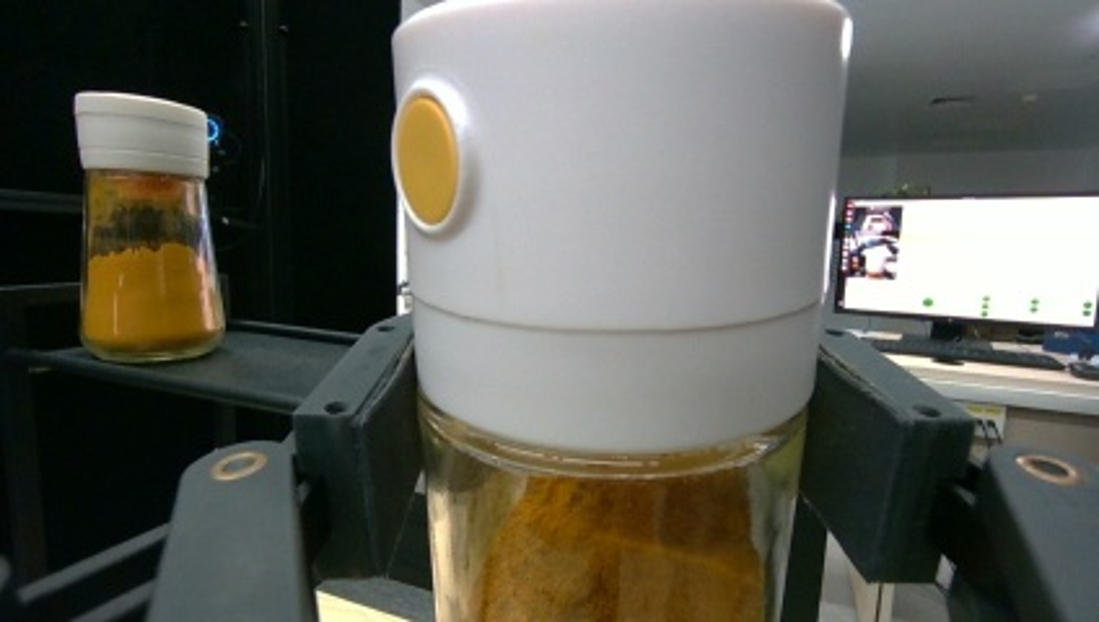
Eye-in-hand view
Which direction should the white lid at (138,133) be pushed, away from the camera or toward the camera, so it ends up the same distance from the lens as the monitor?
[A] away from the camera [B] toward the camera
A

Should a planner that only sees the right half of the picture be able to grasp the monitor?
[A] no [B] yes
B

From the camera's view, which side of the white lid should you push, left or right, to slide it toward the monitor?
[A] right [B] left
B

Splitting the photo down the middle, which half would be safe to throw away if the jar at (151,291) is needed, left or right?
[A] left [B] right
B

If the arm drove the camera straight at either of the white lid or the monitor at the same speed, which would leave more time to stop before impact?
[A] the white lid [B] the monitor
B

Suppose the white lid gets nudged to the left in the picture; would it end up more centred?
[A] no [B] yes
A

